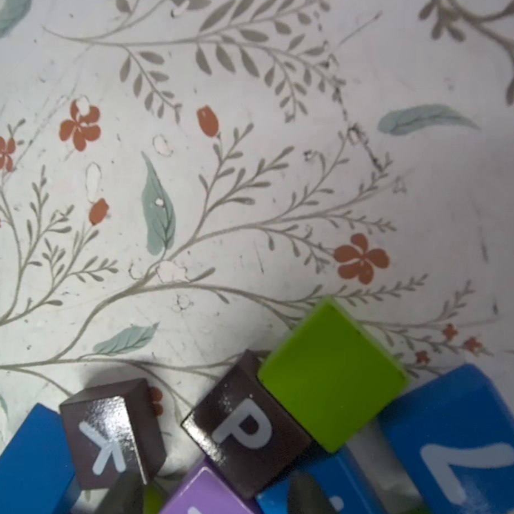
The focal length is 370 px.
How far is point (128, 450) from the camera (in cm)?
12.5
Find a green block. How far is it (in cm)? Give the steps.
Pixel: (332, 377)
Edges: (291, 415), (371, 336)
Size in the image = √((371 - 291)² + (415 - 336)²) = 112 px
Physical size ≈ 3.1 cm
Distance from the camera = focal length × physical size / size in the image = 370 × 3.1 / 112 = 10.2 cm
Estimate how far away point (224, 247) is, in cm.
12.4
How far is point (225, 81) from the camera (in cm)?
11.8
